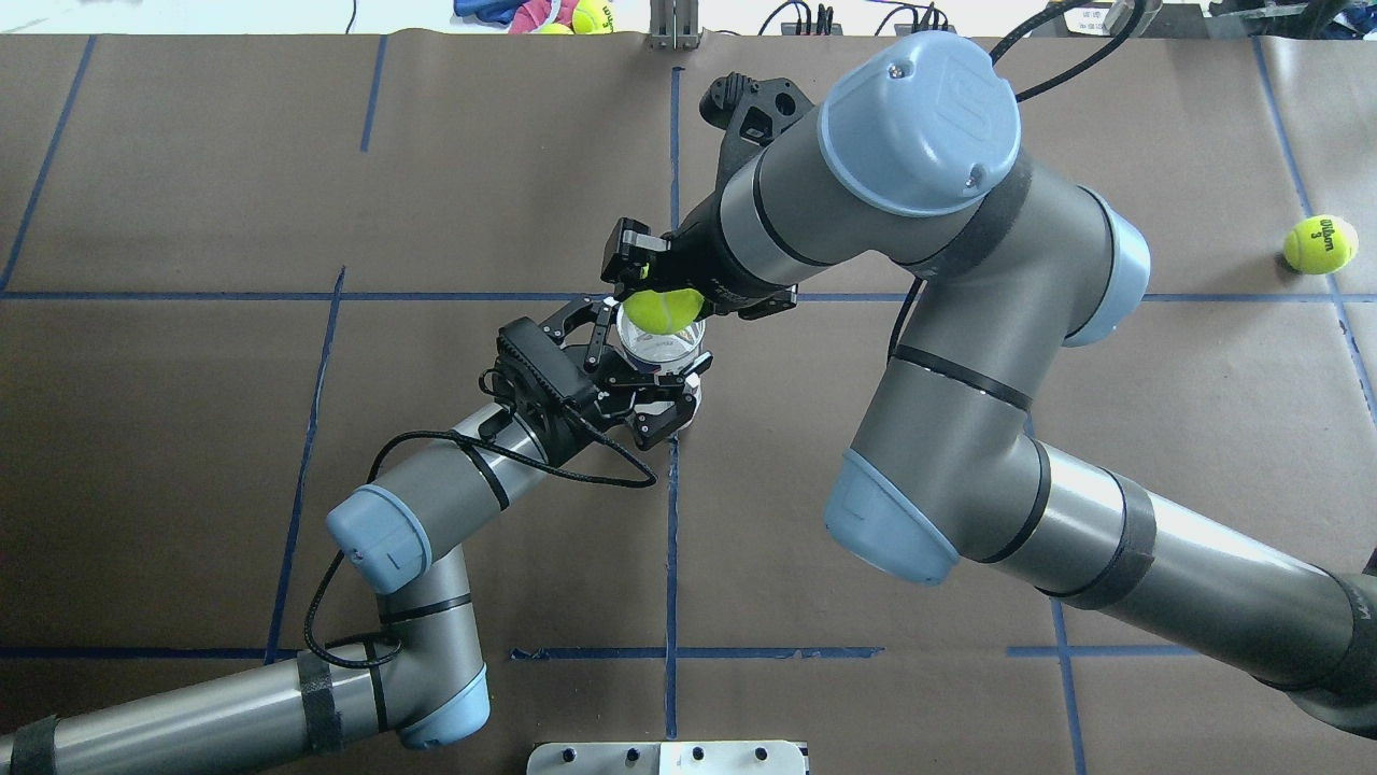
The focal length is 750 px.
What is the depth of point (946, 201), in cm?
32.3
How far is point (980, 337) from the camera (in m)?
0.370
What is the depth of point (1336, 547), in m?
0.797
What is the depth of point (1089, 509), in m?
0.389
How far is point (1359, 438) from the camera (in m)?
0.844
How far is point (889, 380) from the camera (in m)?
0.399
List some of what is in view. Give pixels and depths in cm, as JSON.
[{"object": "blue cloth", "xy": [504, 12], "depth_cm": 116.7}, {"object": "spare tennis ball on desk", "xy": [590, 16], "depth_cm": 111.4}, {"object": "aluminium frame post", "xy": [673, 24], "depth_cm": 99.2}, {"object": "pink cloth", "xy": [530, 16], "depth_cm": 116.3}]
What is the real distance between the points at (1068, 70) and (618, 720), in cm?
99.0
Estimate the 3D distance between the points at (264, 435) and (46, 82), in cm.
61.7
